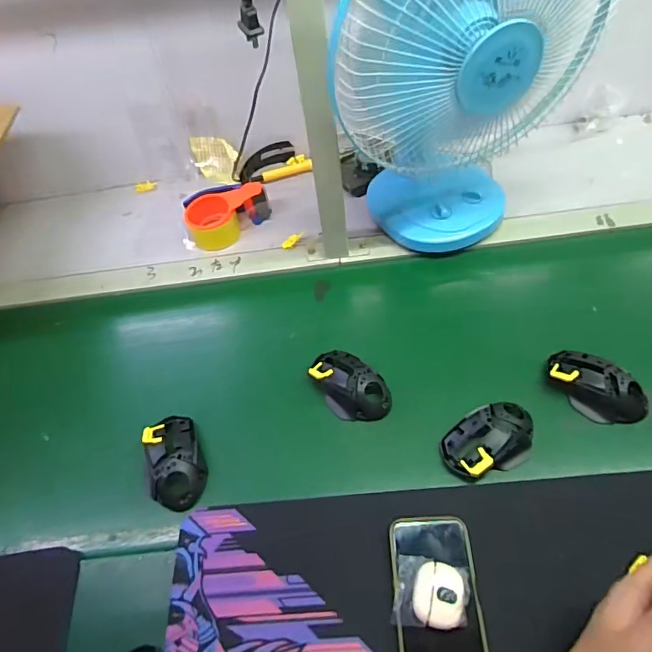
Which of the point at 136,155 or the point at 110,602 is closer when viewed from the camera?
the point at 110,602

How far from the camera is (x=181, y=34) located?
74.8 cm

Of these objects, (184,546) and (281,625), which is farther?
(184,546)

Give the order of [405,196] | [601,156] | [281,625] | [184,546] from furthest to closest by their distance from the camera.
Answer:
[601,156], [405,196], [184,546], [281,625]

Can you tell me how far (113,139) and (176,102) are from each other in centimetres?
15.1

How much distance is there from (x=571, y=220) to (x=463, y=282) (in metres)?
0.189

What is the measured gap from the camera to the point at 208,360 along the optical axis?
29.12 inches

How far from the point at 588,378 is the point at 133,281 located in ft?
2.210

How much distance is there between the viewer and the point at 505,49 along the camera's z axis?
1.599ft

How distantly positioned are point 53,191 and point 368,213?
63.2 centimetres

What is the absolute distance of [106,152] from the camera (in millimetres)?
903

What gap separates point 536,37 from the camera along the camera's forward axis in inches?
19.06

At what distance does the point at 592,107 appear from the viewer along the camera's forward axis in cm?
86.8

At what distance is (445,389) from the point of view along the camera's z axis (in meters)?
0.816

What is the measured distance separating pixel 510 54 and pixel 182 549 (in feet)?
2.072

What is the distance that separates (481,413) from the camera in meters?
0.560

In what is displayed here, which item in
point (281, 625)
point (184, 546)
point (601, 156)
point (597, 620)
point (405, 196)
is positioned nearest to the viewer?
point (597, 620)

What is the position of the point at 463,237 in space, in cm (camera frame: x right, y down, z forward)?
(20.6, -13.3, 71.7)

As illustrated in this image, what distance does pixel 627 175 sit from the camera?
2.699 ft

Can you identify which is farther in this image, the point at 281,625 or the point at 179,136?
the point at 179,136

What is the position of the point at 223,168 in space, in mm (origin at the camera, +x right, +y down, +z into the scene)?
(-193, -299, 905)

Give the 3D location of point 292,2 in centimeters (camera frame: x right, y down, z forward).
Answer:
(-3.2, -31.9, 47.2)

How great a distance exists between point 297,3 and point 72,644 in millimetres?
685
